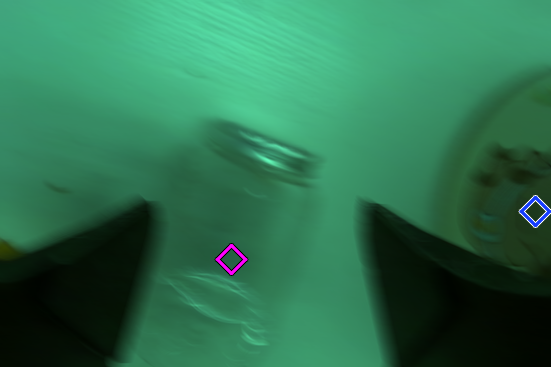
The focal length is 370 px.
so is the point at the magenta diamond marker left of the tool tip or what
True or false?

True

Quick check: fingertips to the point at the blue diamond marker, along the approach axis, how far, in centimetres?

2.2

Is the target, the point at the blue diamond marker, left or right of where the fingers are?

right

